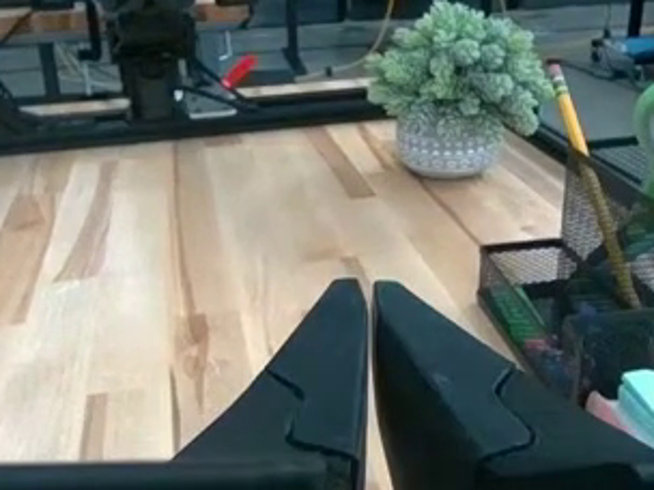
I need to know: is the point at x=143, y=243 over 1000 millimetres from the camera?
No
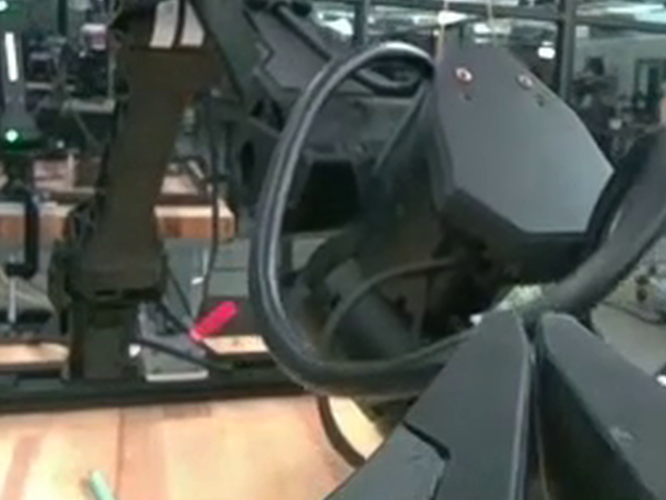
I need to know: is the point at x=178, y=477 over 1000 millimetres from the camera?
No
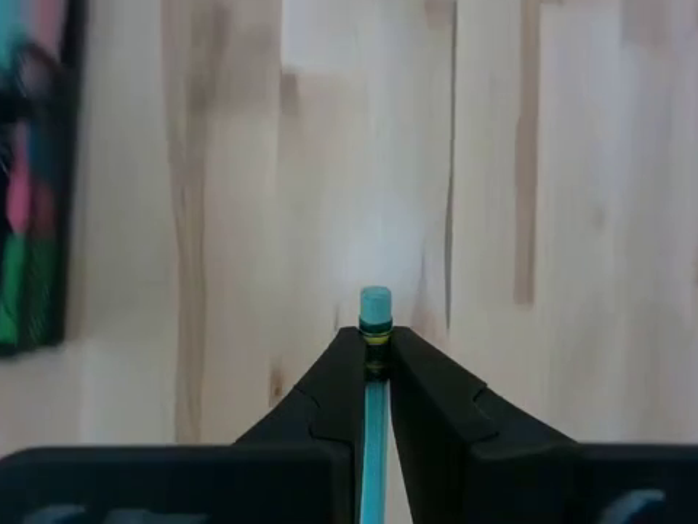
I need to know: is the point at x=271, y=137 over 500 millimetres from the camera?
No
